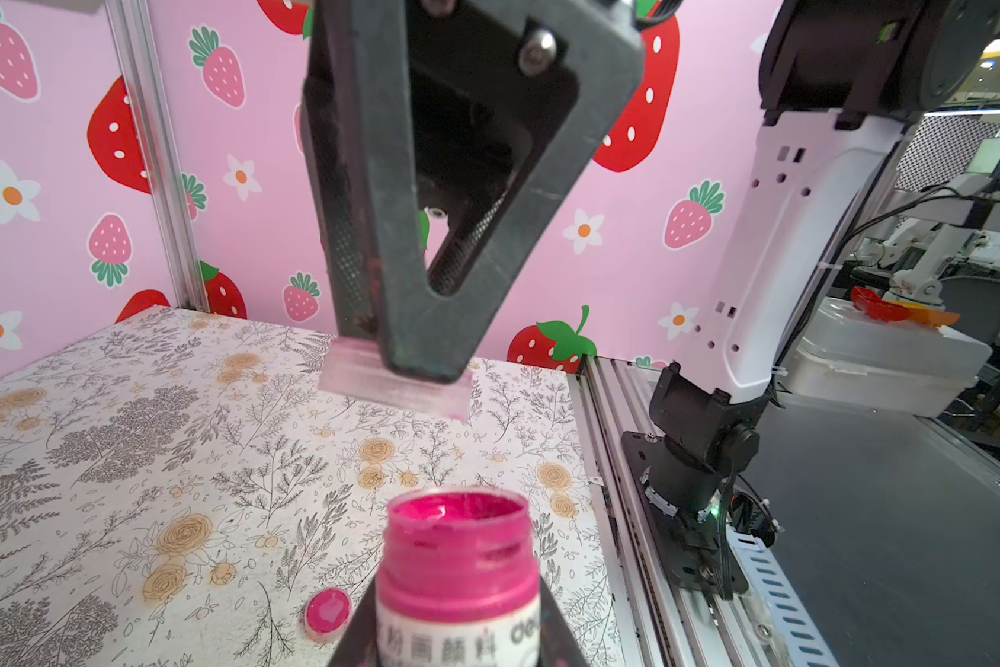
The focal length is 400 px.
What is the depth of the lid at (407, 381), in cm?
9.0
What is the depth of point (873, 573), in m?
0.375
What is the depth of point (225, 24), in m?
0.523
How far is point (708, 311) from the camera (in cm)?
34.1
